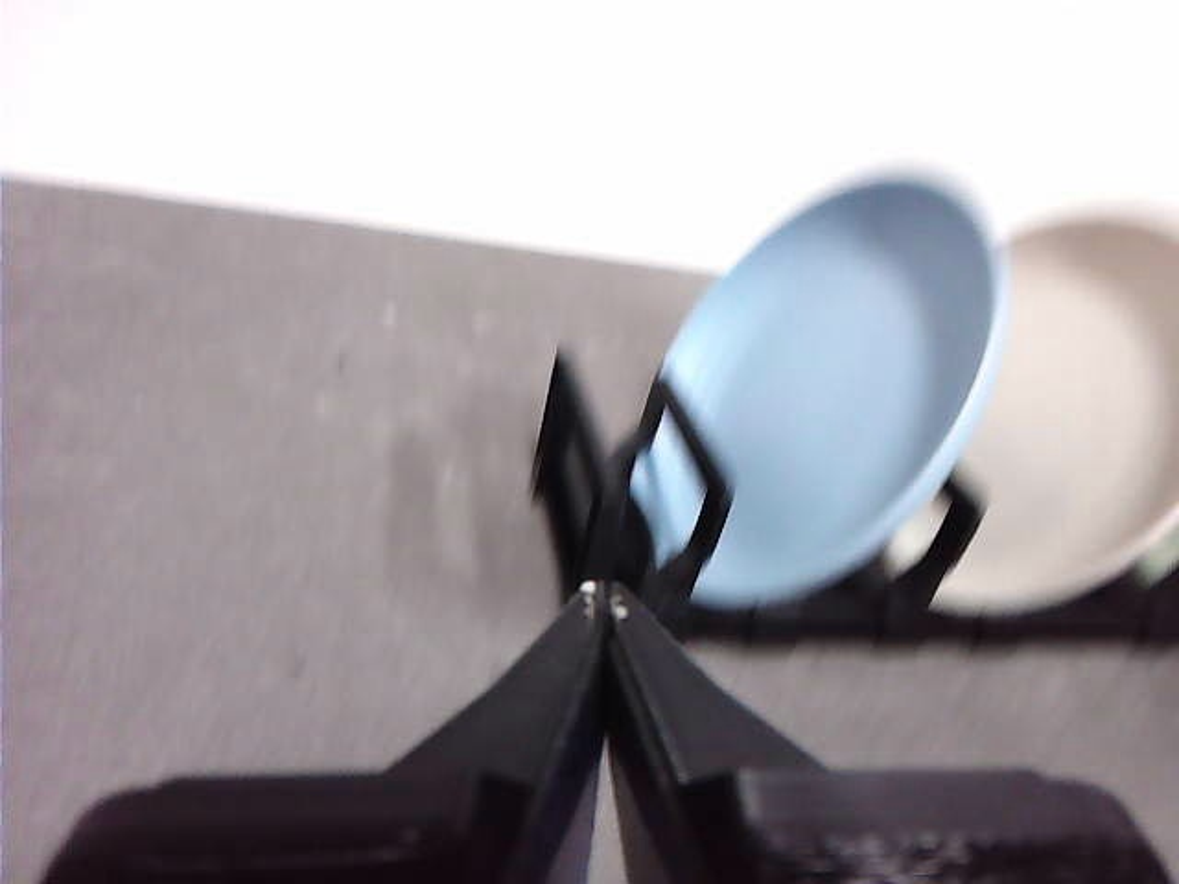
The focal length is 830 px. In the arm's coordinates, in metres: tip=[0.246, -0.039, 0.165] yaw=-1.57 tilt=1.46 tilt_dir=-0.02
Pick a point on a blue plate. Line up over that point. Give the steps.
Blue plate: pixel (839, 385)
Going straight down, the gripper lands: below the image
Gap right in the image: about 0.119 m
Gap up in the image: about 0.248 m
Image right, in the arm's axes = (cos(yaw), sin(yaw)) = (cos(-1.57), sin(-1.57)) = (0.001, -1.000)
Image up, in the arm's axes = (-sin(yaw), cos(yaw)) = (1.000, 0.001)
Move = gap right * image right + gap up * image up = 0.119 * (0.001, -1.000) + 0.248 * (1.000, 0.001) = (0.248, -0.119) m
New position = tip + move = (0.246, -0.039) + (0.248, -0.119) = (0.494, -0.158) m
Length of the move = sqrt(0.248^2 + (-0.119)^2) = 0.275 m
Lined up already (within 0.02 m)? 0.275 >= 0.02, so no
